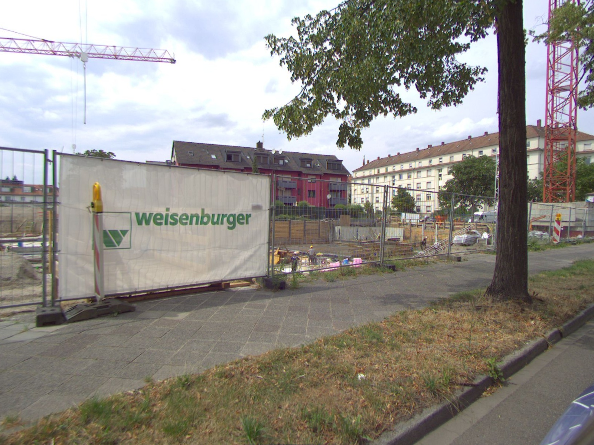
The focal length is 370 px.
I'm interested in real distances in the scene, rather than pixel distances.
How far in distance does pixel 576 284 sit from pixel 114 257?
8428mm

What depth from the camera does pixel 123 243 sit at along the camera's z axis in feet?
16.5

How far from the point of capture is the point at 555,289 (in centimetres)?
664

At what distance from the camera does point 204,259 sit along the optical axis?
19.2 feet

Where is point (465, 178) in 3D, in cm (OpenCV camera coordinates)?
(2512, -628, 5551)

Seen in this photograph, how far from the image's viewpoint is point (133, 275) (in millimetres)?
5113

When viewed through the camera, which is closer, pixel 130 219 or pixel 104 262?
pixel 104 262

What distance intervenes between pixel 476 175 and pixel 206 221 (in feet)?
179

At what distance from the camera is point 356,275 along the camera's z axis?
25.5 ft

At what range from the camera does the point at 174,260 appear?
551 cm

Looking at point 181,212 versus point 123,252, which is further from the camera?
point 181,212

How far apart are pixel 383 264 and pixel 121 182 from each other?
6.03 metres

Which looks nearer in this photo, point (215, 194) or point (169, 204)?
point (169, 204)

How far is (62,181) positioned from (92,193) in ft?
1.28

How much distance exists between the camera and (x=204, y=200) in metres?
5.82

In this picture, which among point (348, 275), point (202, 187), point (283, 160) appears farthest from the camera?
point (283, 160)

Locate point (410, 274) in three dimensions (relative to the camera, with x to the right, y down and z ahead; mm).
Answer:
(2466, 1084, 8128)

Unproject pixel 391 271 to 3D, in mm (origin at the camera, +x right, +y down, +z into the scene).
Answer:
(2134, 1067, 8448)

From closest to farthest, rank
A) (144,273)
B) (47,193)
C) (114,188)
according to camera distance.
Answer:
(47,193) → (114,188) → (144,273)

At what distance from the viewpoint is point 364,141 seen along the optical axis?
5837 millimetres

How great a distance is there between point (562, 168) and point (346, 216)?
29240 millimetres

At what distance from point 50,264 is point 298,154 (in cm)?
7186

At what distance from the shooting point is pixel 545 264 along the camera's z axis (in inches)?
413
